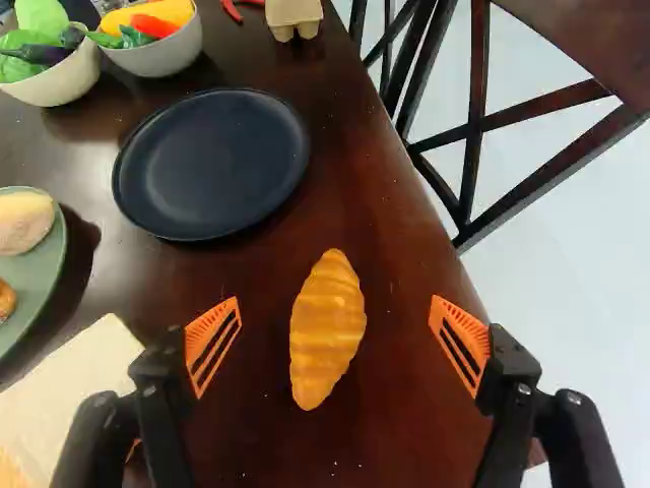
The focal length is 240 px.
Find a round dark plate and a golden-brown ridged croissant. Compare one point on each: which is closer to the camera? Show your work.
Round dark plate: pixel (215, 160), depth ≈ 32.6 cm
Golden-brown ridged croissant: pixel (328, 315), depth ≈ 20.1 cm
Depths: 20.1 < 32.6
Closer to the camera: golden-brown ridged croissant
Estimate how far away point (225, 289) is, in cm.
25.9
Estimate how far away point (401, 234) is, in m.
0.28
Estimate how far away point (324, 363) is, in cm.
19.6
